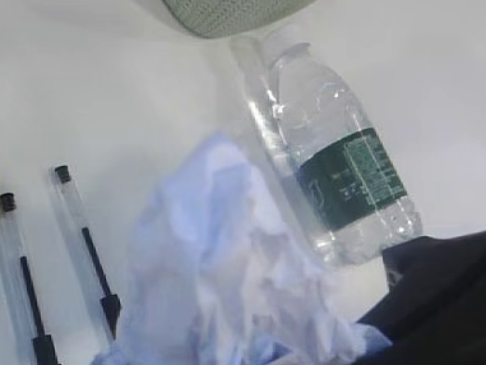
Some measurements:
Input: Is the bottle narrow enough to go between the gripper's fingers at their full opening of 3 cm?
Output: No.
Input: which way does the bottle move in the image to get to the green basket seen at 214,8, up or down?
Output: Up.
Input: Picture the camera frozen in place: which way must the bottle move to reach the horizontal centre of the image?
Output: Left.
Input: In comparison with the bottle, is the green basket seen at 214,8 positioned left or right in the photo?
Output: Left.
